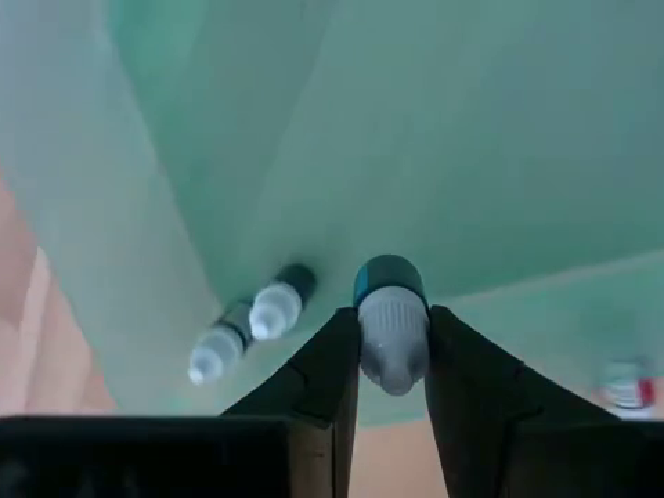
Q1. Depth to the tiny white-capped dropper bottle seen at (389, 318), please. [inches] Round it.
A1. 4

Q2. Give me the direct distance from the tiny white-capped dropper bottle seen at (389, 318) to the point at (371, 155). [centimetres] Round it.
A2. 10

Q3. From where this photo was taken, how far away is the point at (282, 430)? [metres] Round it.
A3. 0.03

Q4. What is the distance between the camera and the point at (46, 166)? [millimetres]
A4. 211

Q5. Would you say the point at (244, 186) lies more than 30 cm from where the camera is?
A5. no

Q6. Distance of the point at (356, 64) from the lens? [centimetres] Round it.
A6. 17

